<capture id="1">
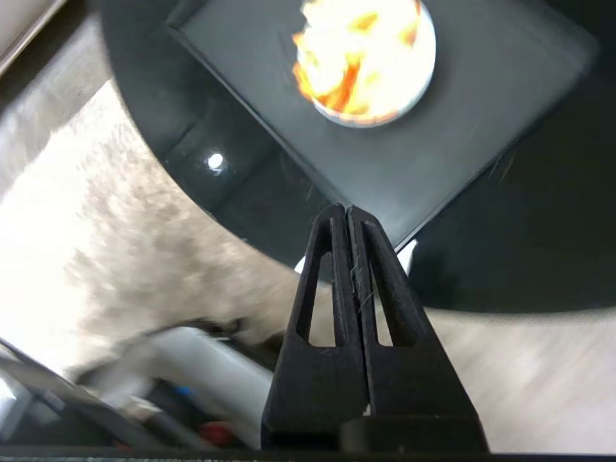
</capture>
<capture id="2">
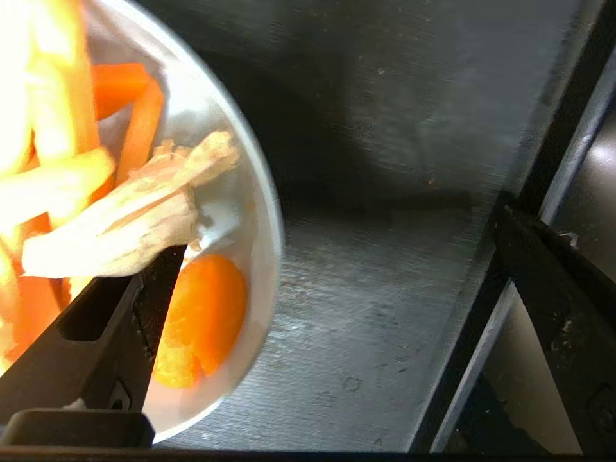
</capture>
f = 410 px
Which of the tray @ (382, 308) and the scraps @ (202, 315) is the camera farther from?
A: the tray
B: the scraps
A
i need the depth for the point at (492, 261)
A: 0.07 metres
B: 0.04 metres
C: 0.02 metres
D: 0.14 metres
D
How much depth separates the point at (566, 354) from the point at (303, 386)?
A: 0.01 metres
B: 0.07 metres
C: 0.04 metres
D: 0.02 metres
B
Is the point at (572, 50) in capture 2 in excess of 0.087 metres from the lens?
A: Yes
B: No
A
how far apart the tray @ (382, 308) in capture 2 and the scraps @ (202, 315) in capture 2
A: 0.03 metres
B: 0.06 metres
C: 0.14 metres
B
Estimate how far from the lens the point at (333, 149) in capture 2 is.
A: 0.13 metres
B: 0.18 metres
A
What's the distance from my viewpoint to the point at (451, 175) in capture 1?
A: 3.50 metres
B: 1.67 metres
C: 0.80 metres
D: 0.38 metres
D
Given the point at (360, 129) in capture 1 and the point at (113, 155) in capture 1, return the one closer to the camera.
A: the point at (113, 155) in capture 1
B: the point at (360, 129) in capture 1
B
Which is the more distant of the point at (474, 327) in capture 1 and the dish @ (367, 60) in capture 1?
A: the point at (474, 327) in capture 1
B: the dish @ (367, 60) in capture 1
A
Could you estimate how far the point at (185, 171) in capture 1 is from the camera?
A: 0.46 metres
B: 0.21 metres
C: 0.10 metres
A
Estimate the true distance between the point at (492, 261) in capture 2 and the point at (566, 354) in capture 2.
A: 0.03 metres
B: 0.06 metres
B
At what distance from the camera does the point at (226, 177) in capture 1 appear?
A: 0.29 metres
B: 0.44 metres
B
